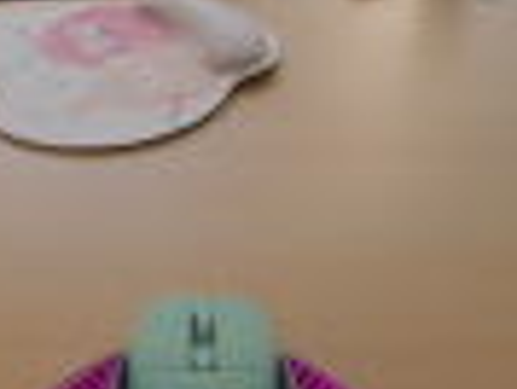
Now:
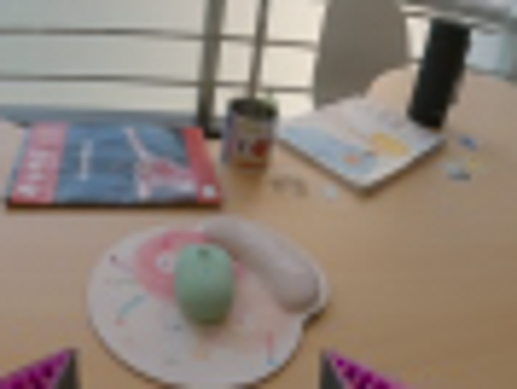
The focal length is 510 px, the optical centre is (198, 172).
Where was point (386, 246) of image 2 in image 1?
[376, 33]
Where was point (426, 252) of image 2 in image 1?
[432, 45]
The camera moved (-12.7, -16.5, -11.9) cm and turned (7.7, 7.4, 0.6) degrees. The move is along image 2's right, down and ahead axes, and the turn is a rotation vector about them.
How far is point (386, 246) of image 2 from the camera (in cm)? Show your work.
Match in image 1: (376, 33)
Lens distortion: too large to triangulate
Depth ≈ 60.5 cm
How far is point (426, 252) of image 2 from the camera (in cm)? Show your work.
Match in image 1: (432, 45)
Lens distortion: too large to triangulate
Depth ≈ 59.9 cm
